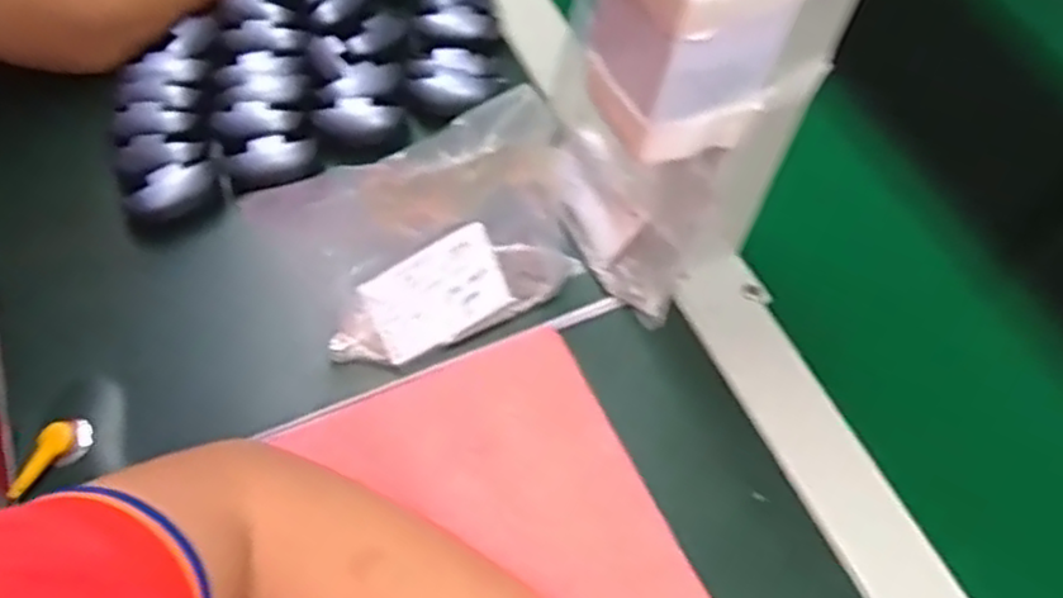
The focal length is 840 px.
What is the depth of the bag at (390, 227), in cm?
41.2
